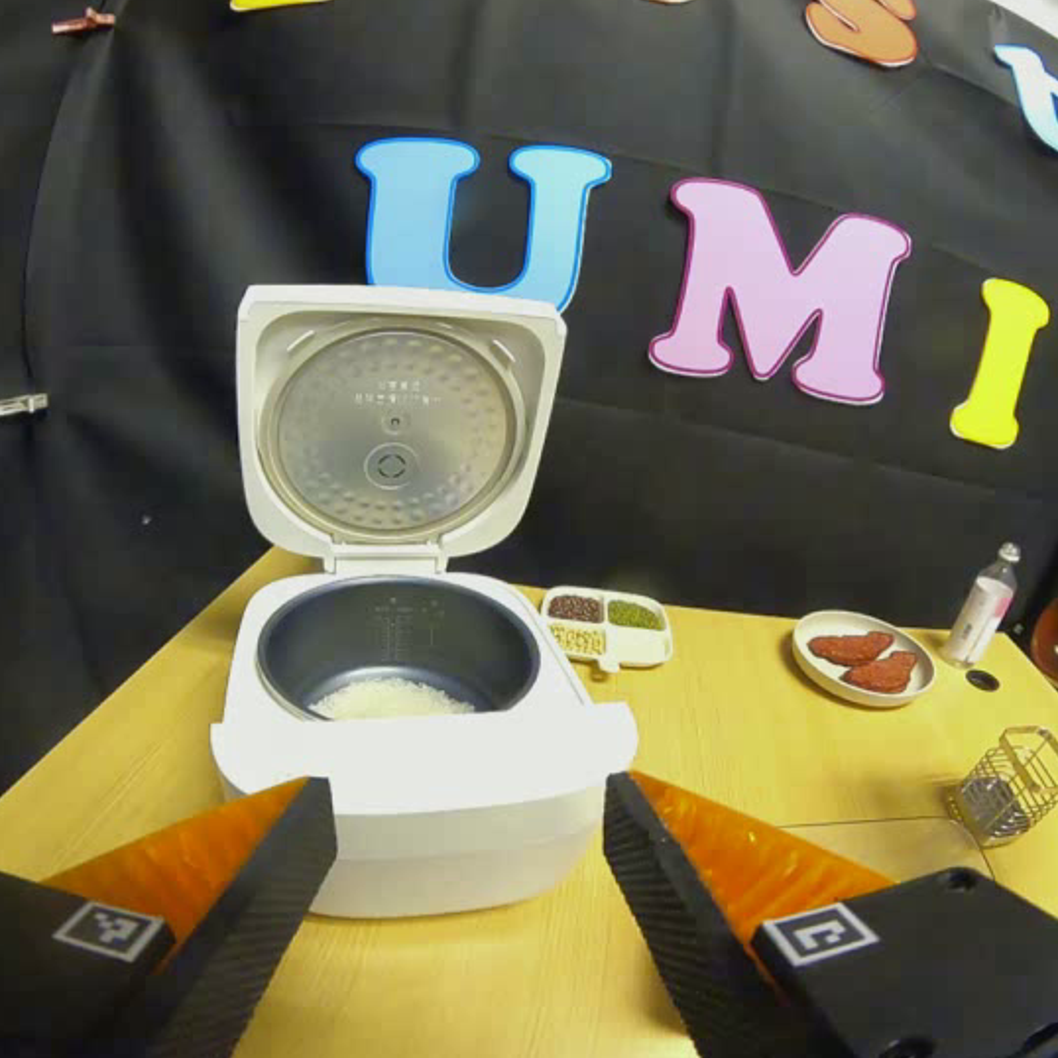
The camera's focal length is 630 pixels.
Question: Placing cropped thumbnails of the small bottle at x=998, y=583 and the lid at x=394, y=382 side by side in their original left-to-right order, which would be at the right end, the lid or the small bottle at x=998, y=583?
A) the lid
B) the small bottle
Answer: B

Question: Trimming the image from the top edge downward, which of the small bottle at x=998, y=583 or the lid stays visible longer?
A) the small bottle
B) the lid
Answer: A

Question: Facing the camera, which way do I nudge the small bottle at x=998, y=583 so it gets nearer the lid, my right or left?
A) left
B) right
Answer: B

